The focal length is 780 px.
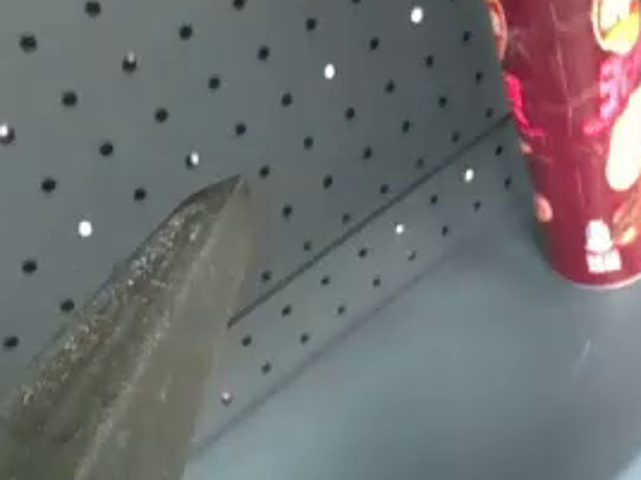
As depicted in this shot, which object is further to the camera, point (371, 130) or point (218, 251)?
point (371, 130)

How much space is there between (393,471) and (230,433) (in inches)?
3.53

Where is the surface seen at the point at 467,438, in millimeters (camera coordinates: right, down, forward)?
(67, 91, 357)

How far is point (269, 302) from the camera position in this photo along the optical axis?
39.8 cm

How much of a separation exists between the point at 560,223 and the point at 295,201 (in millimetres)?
129

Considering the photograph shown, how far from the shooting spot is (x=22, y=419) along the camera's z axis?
85 mm

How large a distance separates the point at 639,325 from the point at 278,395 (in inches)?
7.26

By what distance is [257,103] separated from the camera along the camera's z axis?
364 millimetres

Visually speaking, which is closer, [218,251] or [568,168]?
[218,251]

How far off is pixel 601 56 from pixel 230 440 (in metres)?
0.252

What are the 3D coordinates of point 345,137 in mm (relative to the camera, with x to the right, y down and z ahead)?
(13, -49, 393)

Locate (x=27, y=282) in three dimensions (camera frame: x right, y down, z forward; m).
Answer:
(-0.114, 0.018, 0.351)

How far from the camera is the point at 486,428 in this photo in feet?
1.171

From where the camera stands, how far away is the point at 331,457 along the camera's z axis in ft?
1.238

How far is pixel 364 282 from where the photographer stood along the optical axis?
1.406ft

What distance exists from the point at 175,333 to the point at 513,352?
12.10 inches

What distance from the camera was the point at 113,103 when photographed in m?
0.335

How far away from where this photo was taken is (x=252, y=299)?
0.396 metres

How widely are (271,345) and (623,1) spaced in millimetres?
230

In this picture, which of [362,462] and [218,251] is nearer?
[218,251]

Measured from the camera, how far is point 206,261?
109 mm
